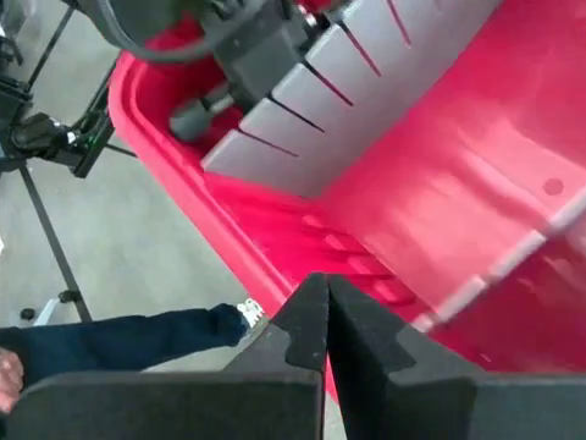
Question: Tell me how far into the scene the point at (61, 106) sits, measured from the camera. Roughly is fine.
Answer: 226 cm

Question: The point at (5, 142) or the point at (213, 368): which one is farther away from the camera?
Answer: The point at (213, 368)

Question: I want to know how far the point at (385, 308) is from the camera. Roughly is fine.
Answer: 8 cm

Question: which is nearer, the point at (369, 339) or the point at (377, 179)
Answer: The point at (369, 339)

